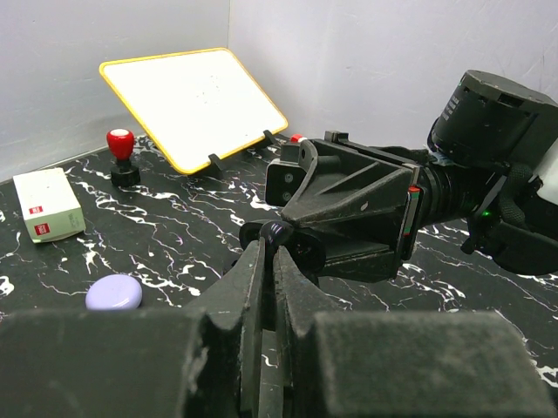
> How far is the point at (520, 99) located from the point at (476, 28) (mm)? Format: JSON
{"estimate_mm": 374}
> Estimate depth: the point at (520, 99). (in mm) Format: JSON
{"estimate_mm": 217}
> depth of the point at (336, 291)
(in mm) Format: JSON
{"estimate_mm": 378}
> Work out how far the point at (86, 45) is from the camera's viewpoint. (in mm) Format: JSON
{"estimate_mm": 522}
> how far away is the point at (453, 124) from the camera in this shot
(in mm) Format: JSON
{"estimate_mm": 243}
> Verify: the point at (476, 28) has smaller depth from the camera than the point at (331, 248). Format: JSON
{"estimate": false}
